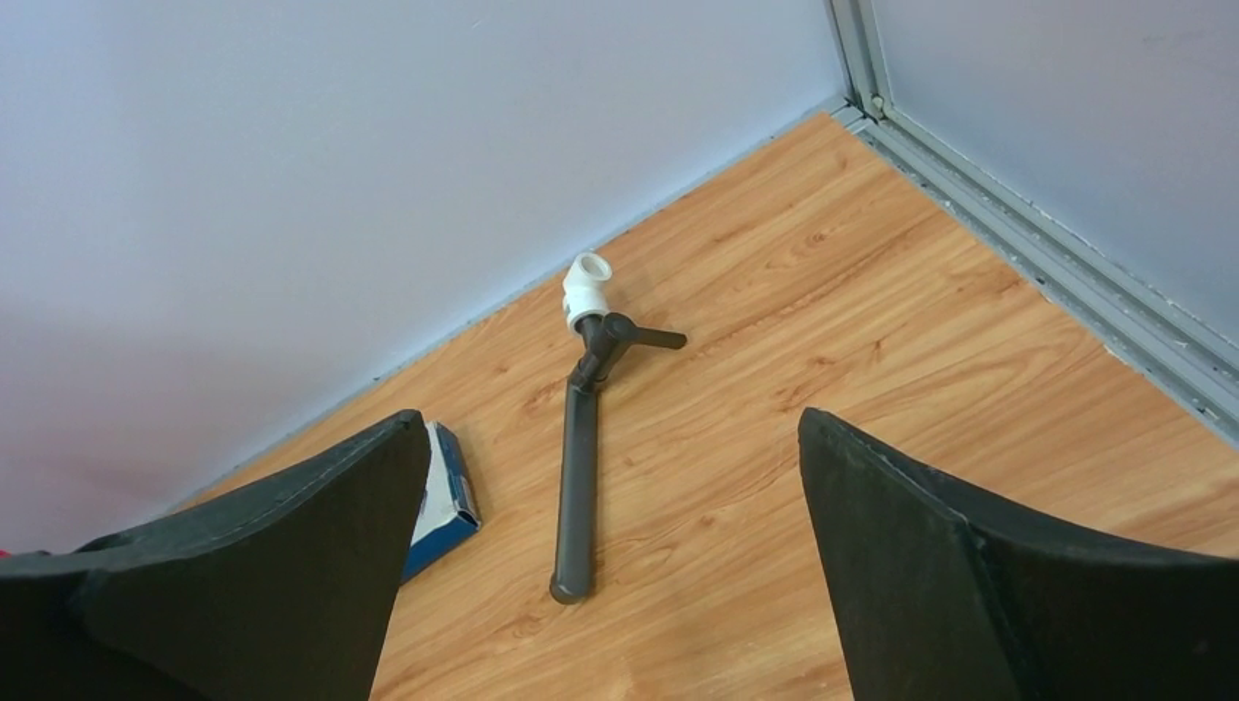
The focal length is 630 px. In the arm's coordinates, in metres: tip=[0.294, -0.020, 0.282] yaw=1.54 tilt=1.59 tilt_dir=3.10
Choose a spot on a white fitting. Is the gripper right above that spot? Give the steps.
White fitting: pixel (586, 276)
Going straight down, the gripper lands at: (845, 677)
Gap right in the picture ≈ -0.127 m
Gap up in the picture ≈ 0.306 m
Picture right, in the arm's axes = (cos(yaw), sin(yaw)) = (cos(1.54), sin(1.54)) = (0.031, 1.000)
Picture up, in the arm's axes = (-sin(yaw), cos(yaw)) = (-1.000, 0.031)
Move = gap right × picture right + gap up × picture up = -0.127 × (0.031, 1.000) + 0.306 × (-1.000, 0.031) = (-0.310, -0.118) m
Goal = tip + move = (0.294, -0.020) + (-0.310, -0.118) = (-0.016, -0.138) m
Distance to move = √((-0.310)² + (-0.118)²) = 0.332 m
Lined up (within 0.02 m)? 0.332 ≥ 0.02, so no
